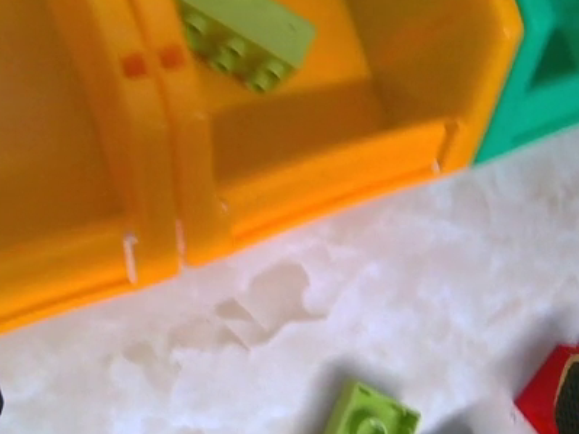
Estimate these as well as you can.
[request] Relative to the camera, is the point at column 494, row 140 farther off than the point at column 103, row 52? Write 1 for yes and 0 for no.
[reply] 1
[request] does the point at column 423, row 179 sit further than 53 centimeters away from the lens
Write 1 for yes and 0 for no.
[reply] 0
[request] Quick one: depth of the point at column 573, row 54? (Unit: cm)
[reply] approximately 29.4 centimeters
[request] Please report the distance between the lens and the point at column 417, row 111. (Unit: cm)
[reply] approximately 23.4 centimeters
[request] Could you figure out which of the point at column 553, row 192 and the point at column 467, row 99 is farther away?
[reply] the point at column 553, row 192
